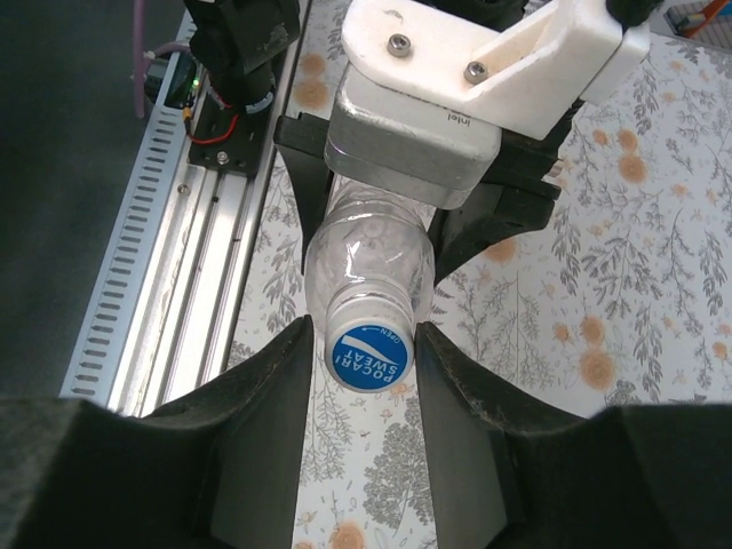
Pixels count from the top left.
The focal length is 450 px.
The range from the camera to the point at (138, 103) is 44.4 centimeters.
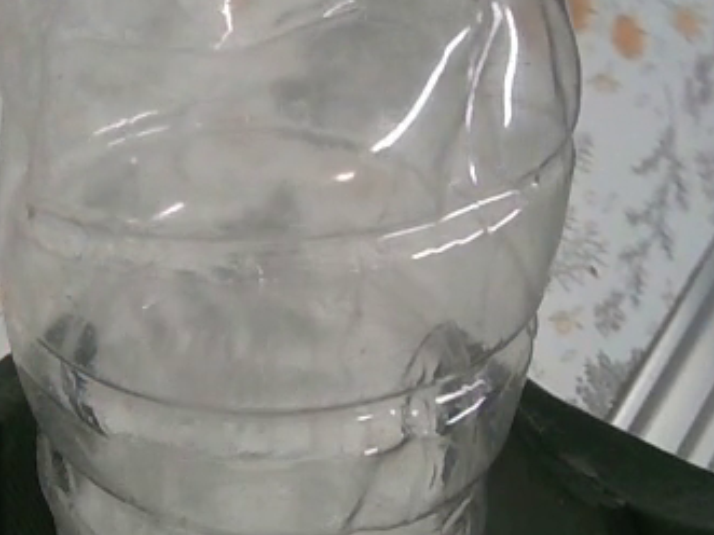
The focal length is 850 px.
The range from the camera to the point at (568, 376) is 40.4 centimeters.
